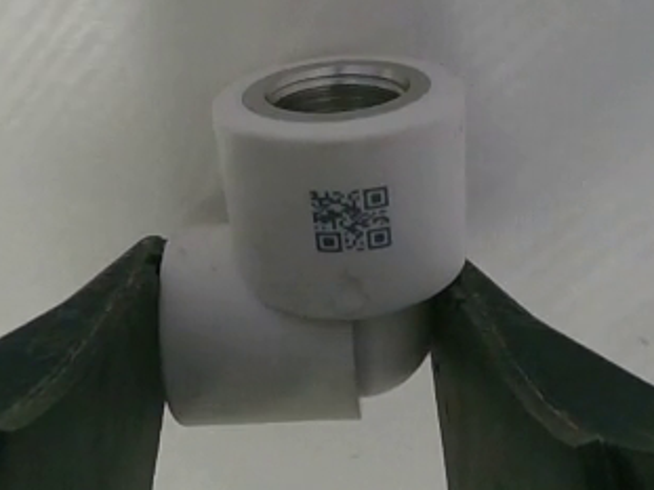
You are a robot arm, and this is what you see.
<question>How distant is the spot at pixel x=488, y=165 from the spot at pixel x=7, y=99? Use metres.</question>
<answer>0.088 metres</answer>
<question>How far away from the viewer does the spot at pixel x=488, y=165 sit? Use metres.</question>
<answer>0.154 metres</answer>
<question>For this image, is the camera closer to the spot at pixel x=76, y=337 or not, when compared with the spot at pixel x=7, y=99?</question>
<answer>yes</answer>
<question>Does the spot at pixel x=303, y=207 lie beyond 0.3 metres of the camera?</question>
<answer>no</answer>
